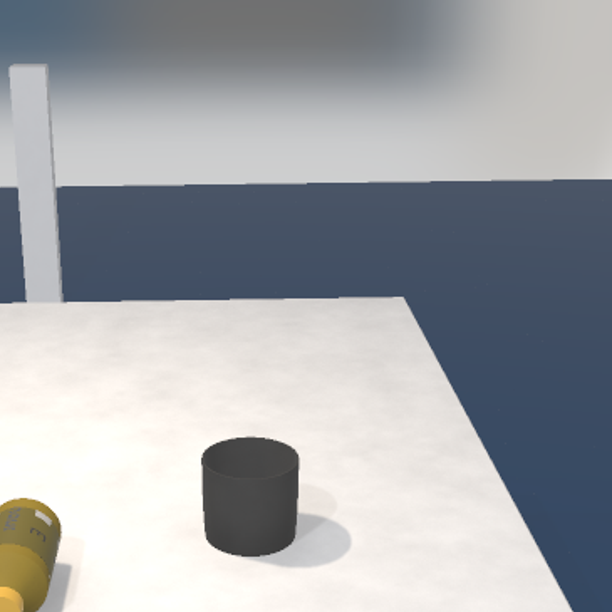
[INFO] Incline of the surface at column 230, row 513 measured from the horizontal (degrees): 89 deg
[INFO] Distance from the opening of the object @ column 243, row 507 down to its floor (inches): 2.6 inches
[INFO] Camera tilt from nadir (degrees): 72 deg
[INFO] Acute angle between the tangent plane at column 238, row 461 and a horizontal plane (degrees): 90 deg
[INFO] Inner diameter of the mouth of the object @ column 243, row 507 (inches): 3.1 inches
